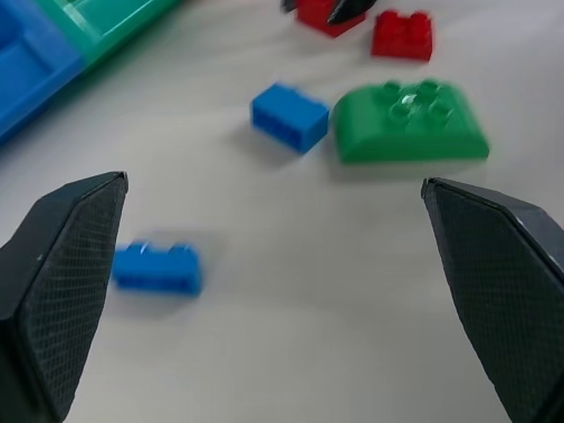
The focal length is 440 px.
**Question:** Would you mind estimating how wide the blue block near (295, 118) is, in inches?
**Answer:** Approximately 0.9 in.

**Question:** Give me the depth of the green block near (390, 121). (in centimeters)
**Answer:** Approximately 18.2 cm.

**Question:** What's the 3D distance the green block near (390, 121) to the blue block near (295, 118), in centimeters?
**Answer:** Approximately 4.0 cm.

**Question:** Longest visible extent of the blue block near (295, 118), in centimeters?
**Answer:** Approximately 3.6 cm.

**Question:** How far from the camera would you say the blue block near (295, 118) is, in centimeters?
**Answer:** Approximately 19.5 cm.

